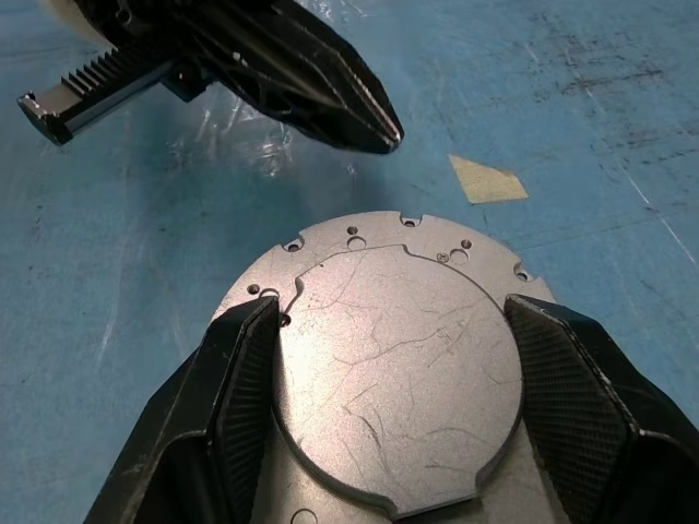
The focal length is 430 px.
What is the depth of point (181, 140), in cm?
19.7
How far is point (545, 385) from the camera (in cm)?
8.3
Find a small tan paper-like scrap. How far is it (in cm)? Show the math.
Location: (486, 185)
Edge pixels: (457, 178), (528, 197)
Span in pixels = sqrt((528 - 457)^2 + (197 - 178)^2) = 73 px
Real span: about 2.9 cm
Depth = focal length * real span / span in pixels = 430 * 2.9 / 73 = 17.1 cm
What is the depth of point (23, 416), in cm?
13.3
